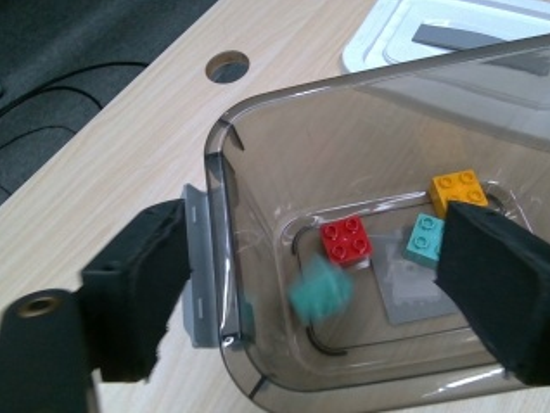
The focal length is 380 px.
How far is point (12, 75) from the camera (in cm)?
140.0
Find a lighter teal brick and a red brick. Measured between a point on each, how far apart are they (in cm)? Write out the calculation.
Lighter teal brick: pixel (422, 237), depth ≈ 27.1 cm
Red brick: pixel (348, 239), depth ≈ 27.9 cm
Gap across the image ≈ 5.2 cm
Depth gap = 27.9 - 27.1 = 0.8 cm
Distance = √(gap across the image² + depth gap²) = √(5.2² + 0.8²) = 5.3 cm
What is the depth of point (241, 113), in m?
0.211
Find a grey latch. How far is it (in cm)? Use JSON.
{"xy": [203, 258], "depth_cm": 20.0}
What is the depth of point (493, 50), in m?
0.208
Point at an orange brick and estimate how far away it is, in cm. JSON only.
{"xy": [459, 187], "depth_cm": 28.8}
